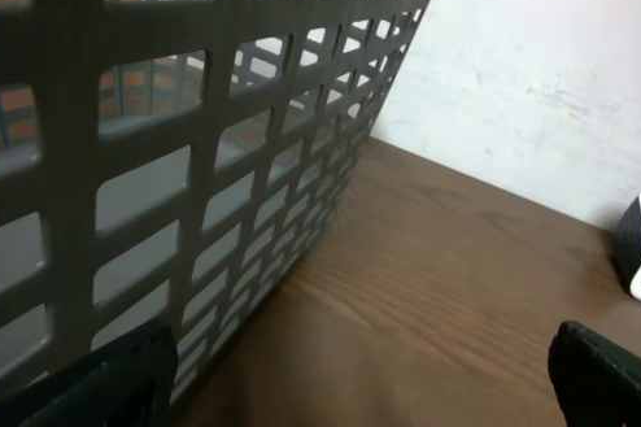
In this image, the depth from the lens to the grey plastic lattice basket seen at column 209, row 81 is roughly 9.1 centimetres.
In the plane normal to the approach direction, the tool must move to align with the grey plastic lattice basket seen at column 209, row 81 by 3.2 centimetres to the left and 5.4 centimetres up.
